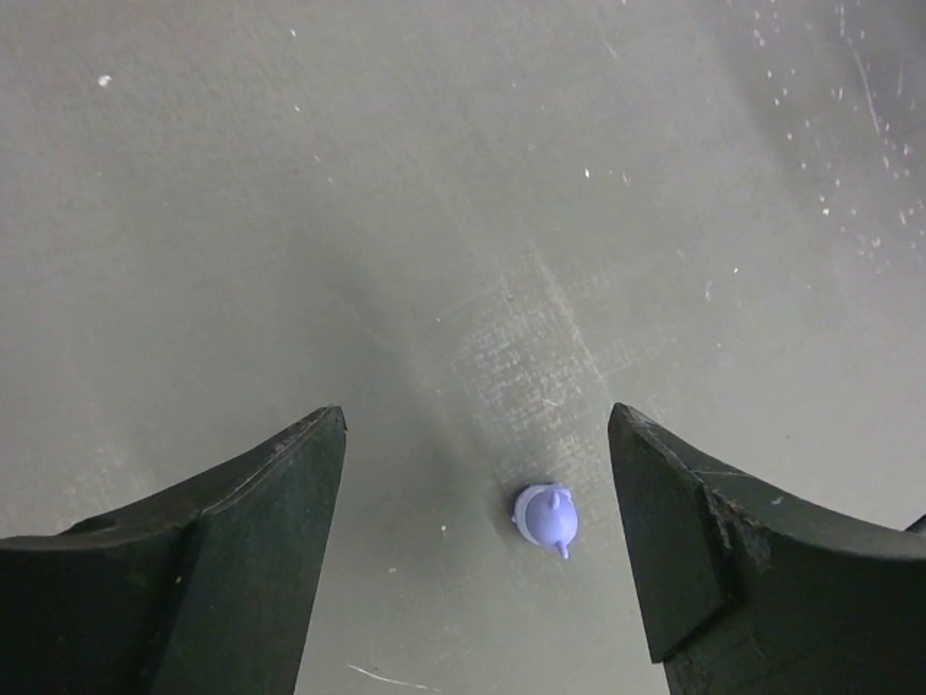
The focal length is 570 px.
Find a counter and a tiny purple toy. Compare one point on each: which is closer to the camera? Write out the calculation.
Counter: pixel (436, 174), depth ≈ 20.4 cm
Tiny purple toy: pixel (549, 516), depth ≈ 18.0 cm
Compare the depths: 18.0 < 20.4
Answer: tiny purple toy
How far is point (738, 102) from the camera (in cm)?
23.8
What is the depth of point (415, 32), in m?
0.208
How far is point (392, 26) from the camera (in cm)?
20.6
